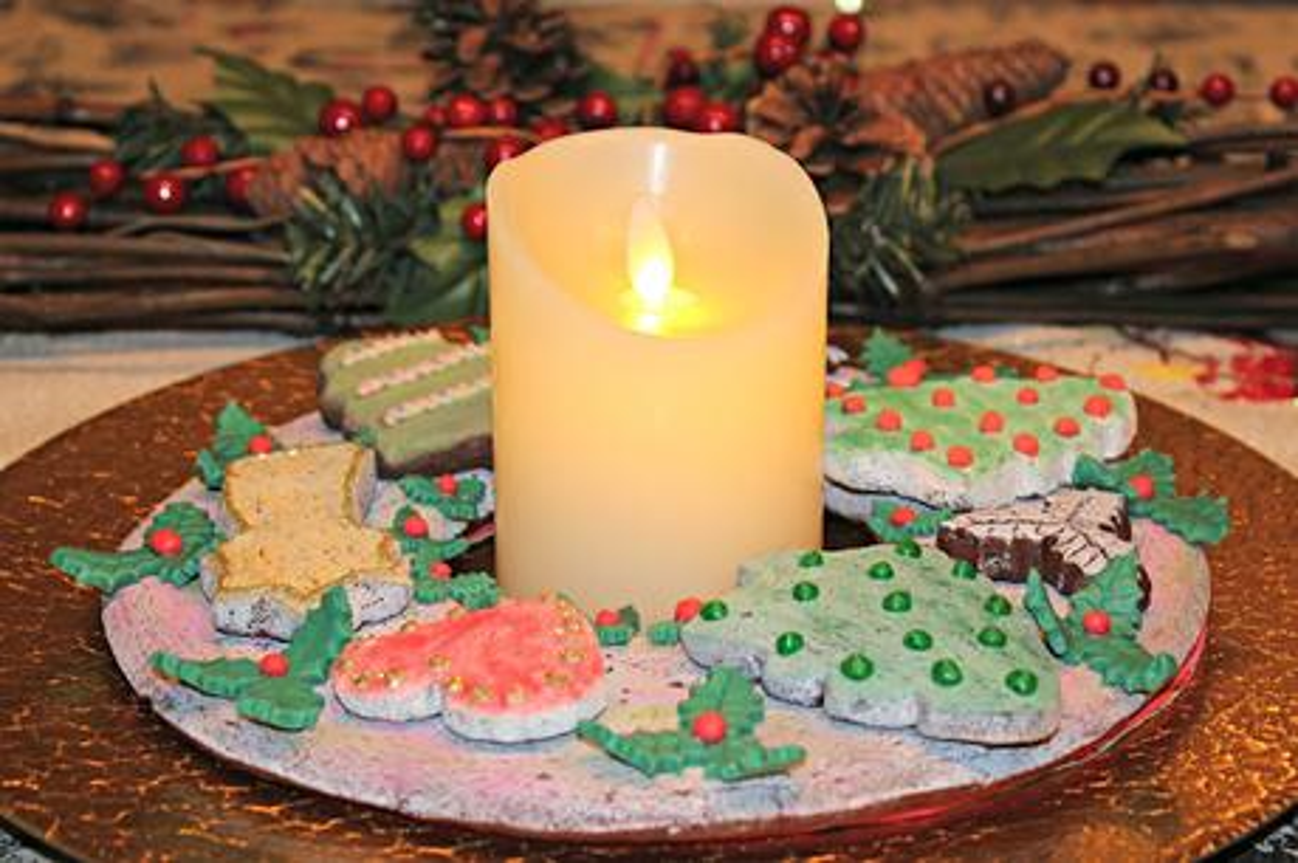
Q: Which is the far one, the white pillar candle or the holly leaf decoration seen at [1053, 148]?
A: The holly leaf decoration
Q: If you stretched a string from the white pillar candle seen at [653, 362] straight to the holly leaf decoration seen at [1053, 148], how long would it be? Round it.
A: 37 cm
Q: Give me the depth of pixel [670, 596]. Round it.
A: 85 cm
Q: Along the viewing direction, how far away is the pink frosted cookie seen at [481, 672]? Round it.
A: 79 cm
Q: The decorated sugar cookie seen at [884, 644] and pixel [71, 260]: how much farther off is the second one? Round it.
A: 34 cm
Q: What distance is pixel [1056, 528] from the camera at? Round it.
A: 87 cm
